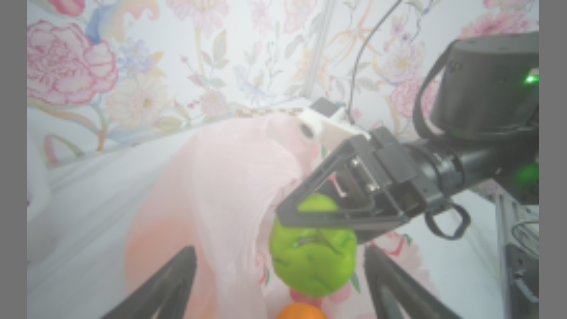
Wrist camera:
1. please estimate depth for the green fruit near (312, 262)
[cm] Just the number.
11.8
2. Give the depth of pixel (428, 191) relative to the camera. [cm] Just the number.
11.3
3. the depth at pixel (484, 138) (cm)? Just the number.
13.1
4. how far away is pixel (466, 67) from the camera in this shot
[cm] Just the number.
12.7
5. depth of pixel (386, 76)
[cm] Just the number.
64.0
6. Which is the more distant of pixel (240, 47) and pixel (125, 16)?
pixel (240, 47)
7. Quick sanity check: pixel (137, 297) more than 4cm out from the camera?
Yes
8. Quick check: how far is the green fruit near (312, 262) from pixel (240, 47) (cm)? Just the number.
59.8
